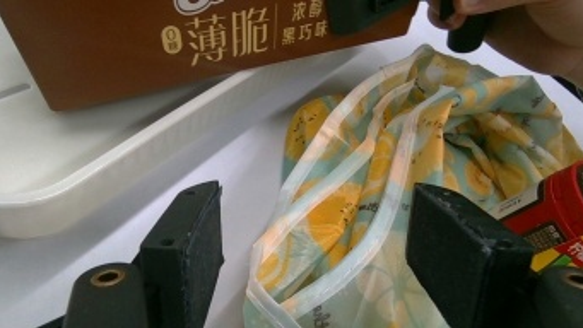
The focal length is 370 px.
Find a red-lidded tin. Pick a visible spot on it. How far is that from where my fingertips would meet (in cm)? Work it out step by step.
Where the fingertips would meet: at (312, 226), depth ≈ 11.2 cm
Red-lidded tin: at (578, 200), depth ≈ 18.7 cm
Forward = object depth − fingertip depth = 18.7 − 11.2 = 7.5 cm
Right of the fingertips ≈ 14.3 cm
Down from the fingertips ≈ -0.8 cm
Total distance = √(forward² + right² + down²) = √(7.5² + 14.3² + (-0.8)²) = 16.2 cm
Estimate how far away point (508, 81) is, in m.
0.22
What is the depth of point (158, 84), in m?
0.17
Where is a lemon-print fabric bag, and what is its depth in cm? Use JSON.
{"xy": [332, 243], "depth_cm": 14.2}
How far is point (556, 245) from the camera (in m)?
0.19
